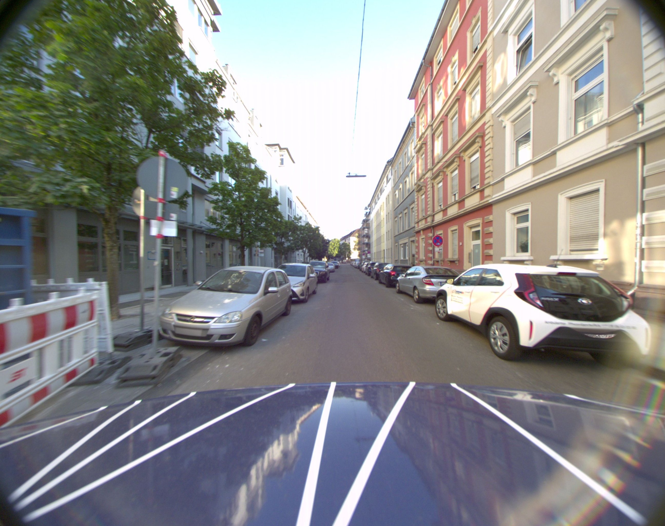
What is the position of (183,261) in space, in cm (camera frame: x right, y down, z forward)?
(-1037, -27, 1615)

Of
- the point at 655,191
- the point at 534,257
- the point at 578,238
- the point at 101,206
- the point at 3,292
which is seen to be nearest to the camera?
the point at 3,292

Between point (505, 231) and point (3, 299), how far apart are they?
13620mm

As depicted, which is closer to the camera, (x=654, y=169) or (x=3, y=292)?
(x=3, y=292)

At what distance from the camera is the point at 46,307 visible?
3373 millimetres

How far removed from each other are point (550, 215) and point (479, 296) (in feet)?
19.9

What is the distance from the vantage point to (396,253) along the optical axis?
31770mm

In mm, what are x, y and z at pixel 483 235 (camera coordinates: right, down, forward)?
(7420, -1464, 11543)

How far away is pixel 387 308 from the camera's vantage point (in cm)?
818

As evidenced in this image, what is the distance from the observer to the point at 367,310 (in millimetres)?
7791

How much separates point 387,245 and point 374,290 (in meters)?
25.0

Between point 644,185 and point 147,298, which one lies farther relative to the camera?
point 644,185

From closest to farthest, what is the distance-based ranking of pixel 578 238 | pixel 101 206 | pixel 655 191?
pixel 101 206, pixel 655 191, pixel 578 238

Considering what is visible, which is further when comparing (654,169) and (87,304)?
(654,169)

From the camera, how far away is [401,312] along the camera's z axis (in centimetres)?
755

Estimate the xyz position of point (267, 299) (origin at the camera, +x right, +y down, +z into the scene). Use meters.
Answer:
(-1.42, 0.73, 5.05)

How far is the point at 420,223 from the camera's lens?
66.8 ft

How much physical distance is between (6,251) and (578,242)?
1215 cm

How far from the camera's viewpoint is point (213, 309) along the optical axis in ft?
13.8

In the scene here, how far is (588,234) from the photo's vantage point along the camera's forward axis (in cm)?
678

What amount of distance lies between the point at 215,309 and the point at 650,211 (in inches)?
367

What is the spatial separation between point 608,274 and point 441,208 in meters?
12.3

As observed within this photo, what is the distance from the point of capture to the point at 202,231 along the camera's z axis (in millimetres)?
13968
